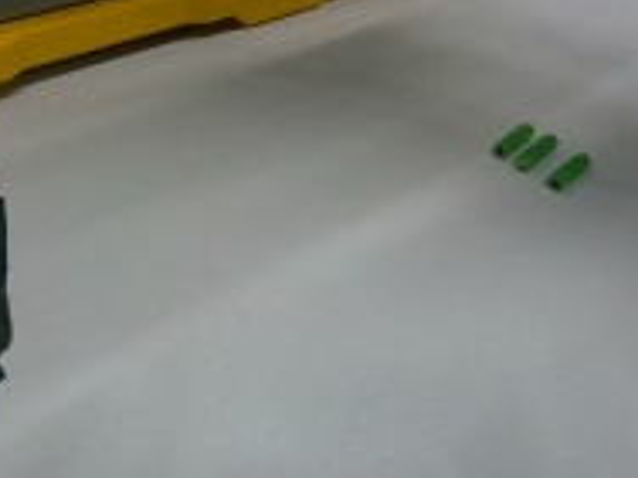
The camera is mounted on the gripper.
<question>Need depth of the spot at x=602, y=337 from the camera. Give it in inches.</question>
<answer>roughly 8.4 inches</answer>
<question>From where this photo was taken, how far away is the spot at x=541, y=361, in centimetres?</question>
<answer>roughly 20.4 centimetres</answer>
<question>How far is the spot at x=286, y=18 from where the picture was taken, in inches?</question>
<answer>roughly 13.8 inches</answer>
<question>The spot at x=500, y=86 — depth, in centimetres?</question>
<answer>roughly 32.3 centimetres</answer>
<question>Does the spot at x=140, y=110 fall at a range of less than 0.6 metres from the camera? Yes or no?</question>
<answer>yes</answer>
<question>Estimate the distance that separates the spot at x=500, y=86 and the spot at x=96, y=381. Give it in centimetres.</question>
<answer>roughly 22.1 centimetres</answer>
